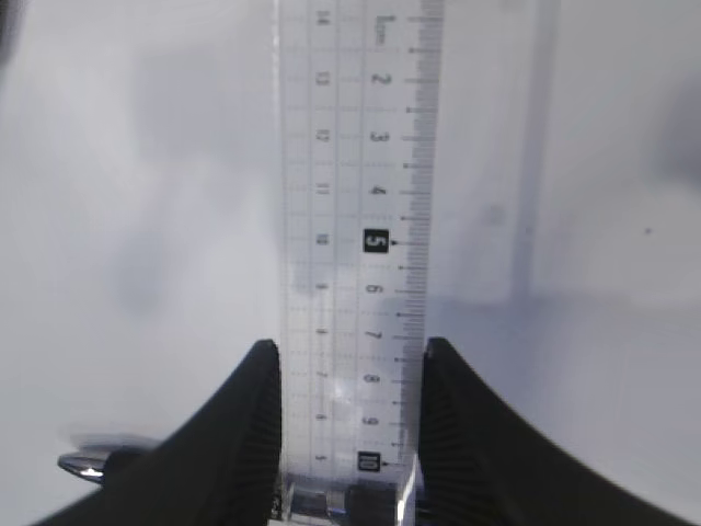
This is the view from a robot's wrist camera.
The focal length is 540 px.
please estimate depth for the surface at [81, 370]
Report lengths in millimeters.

Roughly 167 mm from the viewpoint.

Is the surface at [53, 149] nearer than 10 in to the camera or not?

yes

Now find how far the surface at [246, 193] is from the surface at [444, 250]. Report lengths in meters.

0.055 m

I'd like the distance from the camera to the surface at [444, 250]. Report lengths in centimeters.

Its depth is about 14.5 cm.

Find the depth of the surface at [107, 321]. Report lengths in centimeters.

Its depth is about 16.1 cm.

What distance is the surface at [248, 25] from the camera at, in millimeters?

That's 132 mm.

